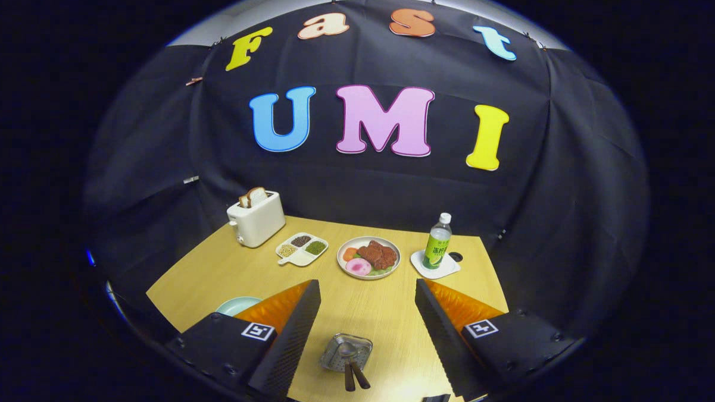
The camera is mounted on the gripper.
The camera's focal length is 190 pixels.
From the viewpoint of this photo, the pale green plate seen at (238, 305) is 14.7 inches away.
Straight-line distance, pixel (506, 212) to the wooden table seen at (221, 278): 47.1 inches.
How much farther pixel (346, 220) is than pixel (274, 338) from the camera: 32.2 inches.
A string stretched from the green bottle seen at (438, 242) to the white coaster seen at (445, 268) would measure 5.7 inches.
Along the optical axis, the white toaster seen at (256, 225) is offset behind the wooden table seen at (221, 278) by 6.6 inches.
